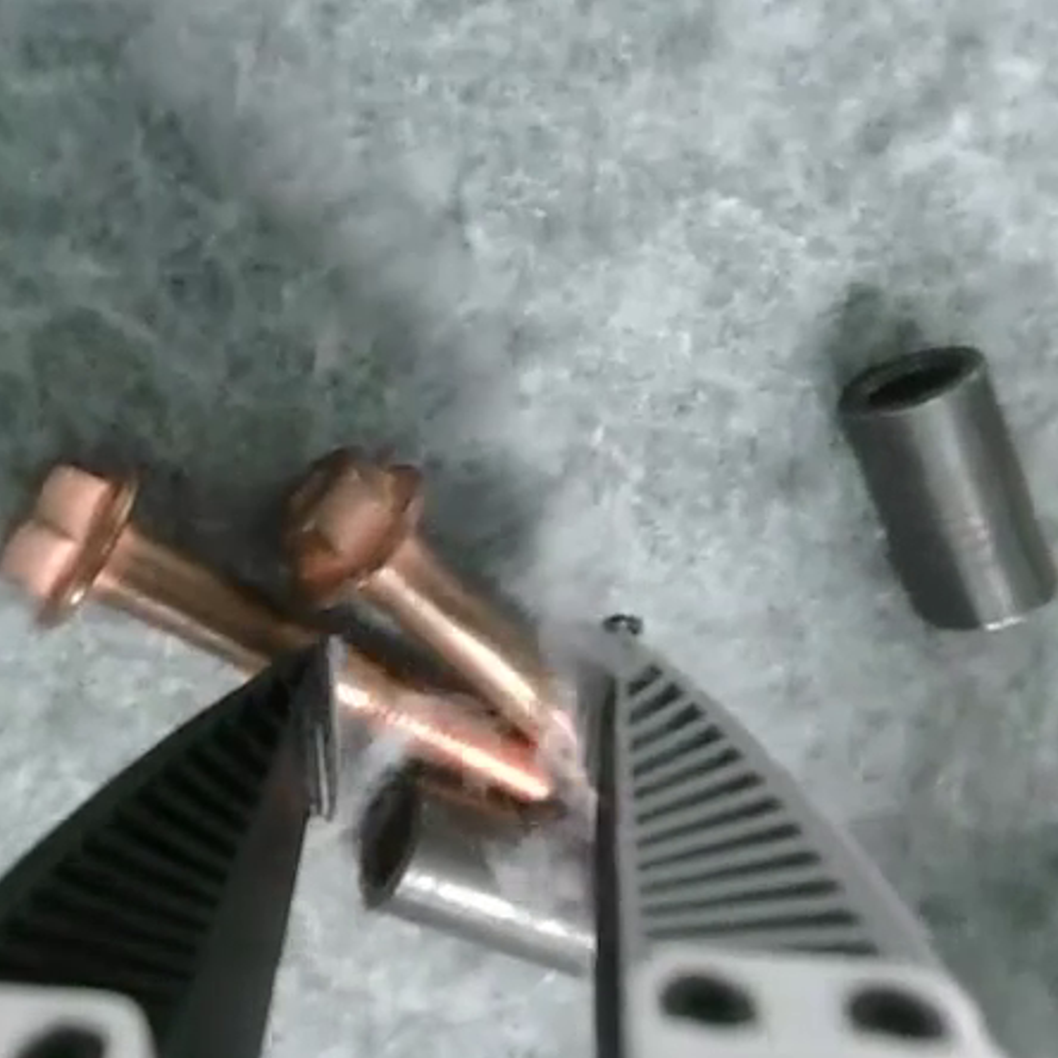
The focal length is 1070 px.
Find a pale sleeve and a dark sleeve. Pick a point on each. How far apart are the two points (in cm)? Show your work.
Pale sleeve: pixel (458, 882), depth ≈ 13.3 cm
Dark sleeve: pixel (949, 492), depth ≈ 13.2 cm
Difference across the image ≈ 7.7 cm
Depth difference = 13.3 - 13.2 = 0.1 cm
Straight-line distance = sqrt(difference across the image^2 + depth difference^2) = sqrt(7.7^2 + 0.1^2) = 7.7 cm
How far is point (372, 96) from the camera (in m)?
0.121
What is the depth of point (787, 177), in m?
0.134
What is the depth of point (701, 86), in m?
0.129
